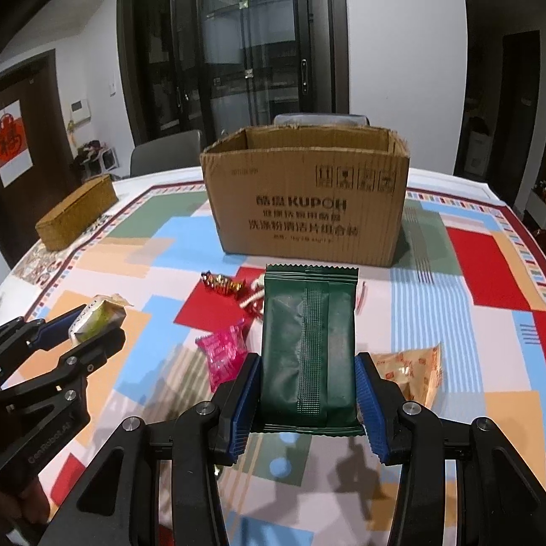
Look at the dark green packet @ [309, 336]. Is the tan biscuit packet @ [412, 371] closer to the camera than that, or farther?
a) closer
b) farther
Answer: b
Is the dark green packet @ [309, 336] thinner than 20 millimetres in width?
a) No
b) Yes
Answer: a
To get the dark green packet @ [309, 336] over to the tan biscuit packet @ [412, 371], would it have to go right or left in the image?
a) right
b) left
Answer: a
